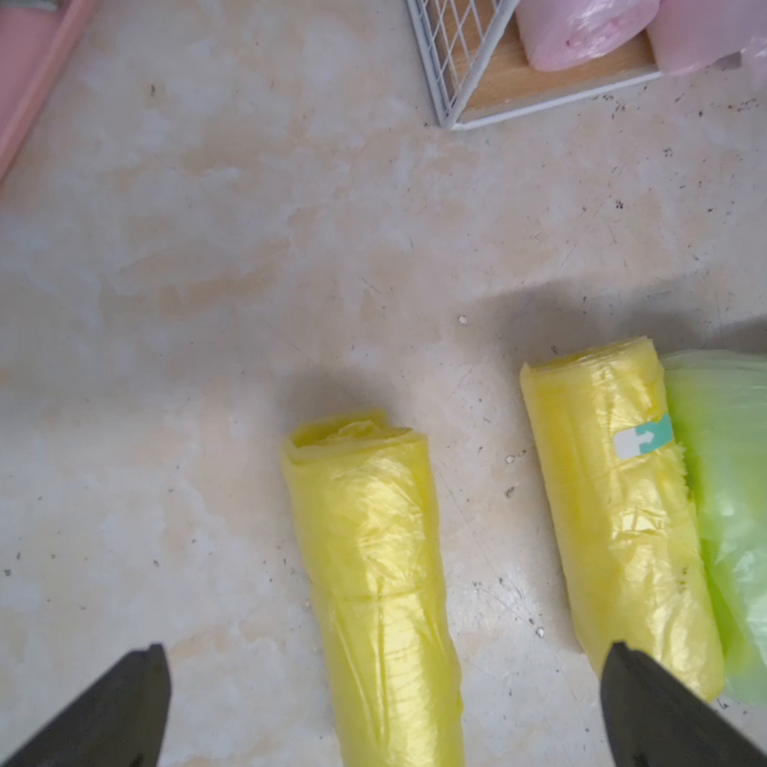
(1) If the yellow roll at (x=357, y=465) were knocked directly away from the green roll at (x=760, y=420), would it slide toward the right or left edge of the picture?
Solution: left
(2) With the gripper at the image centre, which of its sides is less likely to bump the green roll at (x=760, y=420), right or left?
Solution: left
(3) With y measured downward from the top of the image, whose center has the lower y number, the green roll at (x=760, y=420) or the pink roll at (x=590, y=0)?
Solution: the pink roll
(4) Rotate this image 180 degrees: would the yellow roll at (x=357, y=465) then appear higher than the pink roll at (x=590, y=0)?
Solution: yes
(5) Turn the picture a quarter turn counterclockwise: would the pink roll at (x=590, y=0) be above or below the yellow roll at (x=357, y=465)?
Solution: above
